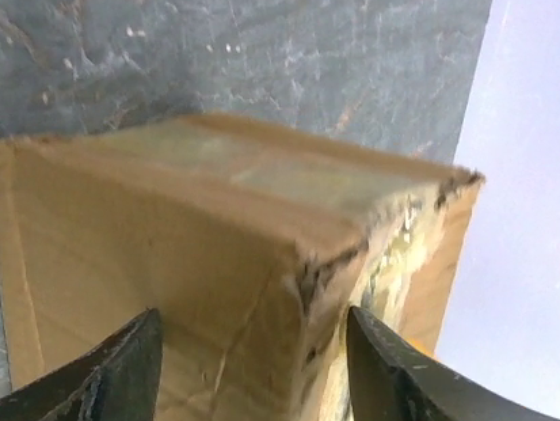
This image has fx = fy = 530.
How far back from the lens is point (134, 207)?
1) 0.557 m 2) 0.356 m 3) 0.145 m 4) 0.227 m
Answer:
3)
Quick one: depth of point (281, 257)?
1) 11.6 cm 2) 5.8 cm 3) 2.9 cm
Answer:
1)
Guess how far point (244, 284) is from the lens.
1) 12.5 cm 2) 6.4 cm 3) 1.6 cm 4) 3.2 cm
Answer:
1)
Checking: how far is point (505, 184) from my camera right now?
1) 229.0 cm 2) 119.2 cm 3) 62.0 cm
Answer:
3)
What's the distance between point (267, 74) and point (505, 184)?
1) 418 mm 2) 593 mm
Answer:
1)
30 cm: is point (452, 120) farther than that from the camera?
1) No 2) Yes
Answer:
2)
